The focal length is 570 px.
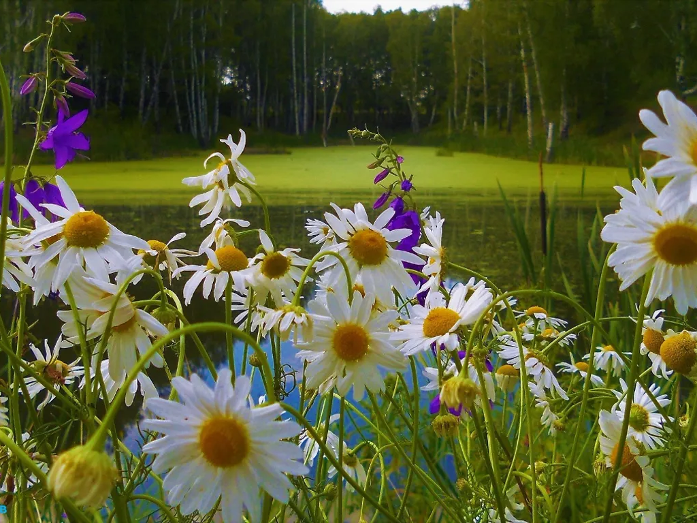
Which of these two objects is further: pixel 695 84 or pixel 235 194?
pixel 695 84

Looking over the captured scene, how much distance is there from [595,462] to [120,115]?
5.97 meters

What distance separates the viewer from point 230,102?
6.79 m

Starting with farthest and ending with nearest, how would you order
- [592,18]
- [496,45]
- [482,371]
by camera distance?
[496,45] → [592,18] → [482,371]

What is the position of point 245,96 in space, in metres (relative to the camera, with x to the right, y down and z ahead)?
(-1.25, -2.00, 6.98)

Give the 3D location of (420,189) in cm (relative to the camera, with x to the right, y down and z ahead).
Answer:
(45, -45, 358)

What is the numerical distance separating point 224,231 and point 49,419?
0.84m

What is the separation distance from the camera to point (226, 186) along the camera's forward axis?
432 mm

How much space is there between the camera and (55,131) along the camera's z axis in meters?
0.43

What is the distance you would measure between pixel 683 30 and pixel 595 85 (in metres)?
1.02

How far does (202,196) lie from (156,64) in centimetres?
546

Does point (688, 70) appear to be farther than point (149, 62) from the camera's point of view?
No

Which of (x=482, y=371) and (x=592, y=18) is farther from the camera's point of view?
(x=592, y=18)

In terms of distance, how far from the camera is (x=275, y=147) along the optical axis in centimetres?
625

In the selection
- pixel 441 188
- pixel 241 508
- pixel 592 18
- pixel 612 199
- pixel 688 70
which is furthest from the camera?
pixel 592 18

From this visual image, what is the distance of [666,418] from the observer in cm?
30

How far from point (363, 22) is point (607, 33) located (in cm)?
260

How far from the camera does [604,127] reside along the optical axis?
5.30 metres

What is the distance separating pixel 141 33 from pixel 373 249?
5467 millimetres

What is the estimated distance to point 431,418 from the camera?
0.86 meters

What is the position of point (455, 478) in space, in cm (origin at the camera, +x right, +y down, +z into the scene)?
(17, 34, 90)

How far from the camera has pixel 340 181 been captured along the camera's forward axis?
3777 mm

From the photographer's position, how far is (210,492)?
0.68 ft
